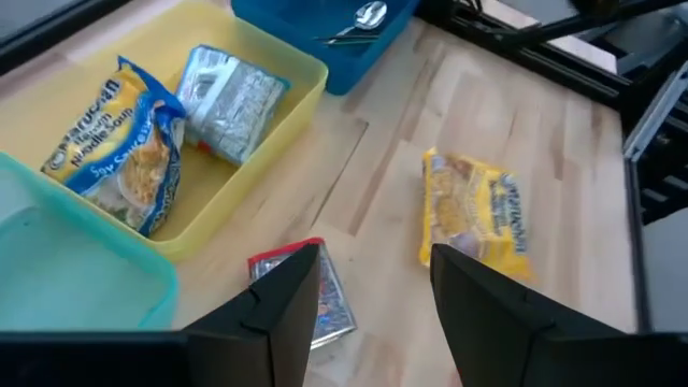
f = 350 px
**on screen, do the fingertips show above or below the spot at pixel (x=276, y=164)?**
The fingertips appear below the spot at pixel (x=276, y=164) in the camera image.

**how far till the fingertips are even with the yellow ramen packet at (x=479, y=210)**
Still 24.0 cm.

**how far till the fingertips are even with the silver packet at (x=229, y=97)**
Still 26.0 cm.

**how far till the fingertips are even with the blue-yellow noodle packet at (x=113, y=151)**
Still 18.9 cm.

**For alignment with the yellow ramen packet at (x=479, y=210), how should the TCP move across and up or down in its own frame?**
To line the gripper up with the yellow ramen packet at (x=479, y=210) in its own frame, it should move 12.7 cm to the right and 8.1 cm down.

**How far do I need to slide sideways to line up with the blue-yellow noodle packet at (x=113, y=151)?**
It comes to 20.8 cm to the left.

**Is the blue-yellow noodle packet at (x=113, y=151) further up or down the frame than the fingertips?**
In the frame, the blue-yellow noodle packet at (x=113, y=151) appears further up.

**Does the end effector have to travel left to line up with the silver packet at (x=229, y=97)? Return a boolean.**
True

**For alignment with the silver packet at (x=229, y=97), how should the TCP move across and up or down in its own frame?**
In the end effector's frame, pointing the fingers straight at the silver packet at (x=229, y=97) calls for a shift of 12.8 cm to the left and 3.1 cm up.

